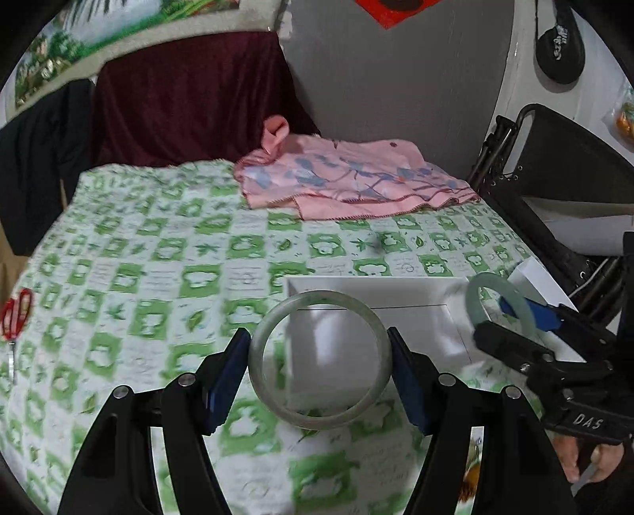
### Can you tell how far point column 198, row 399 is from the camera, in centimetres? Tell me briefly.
The camera sees point column 198, row 399 at a depth of 7 cm.

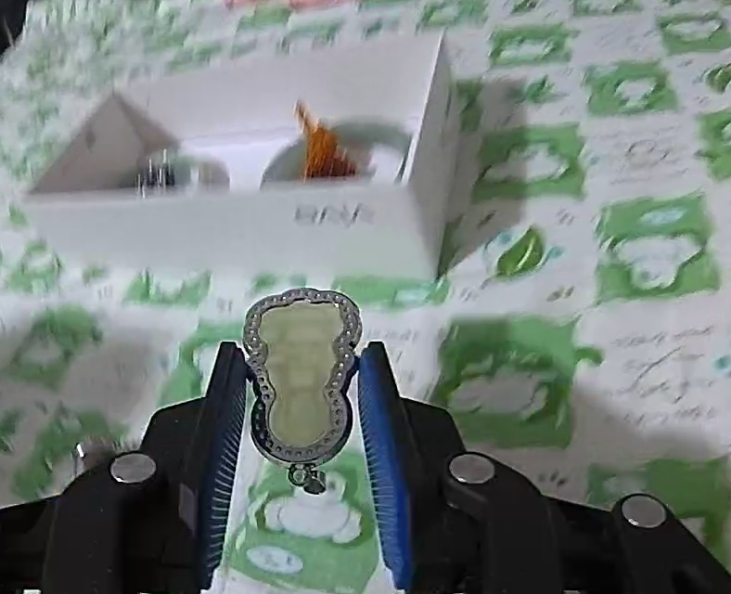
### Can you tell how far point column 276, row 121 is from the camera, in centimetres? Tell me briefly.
The camera sees point column 276, row 121 at a depth of 27 cm.

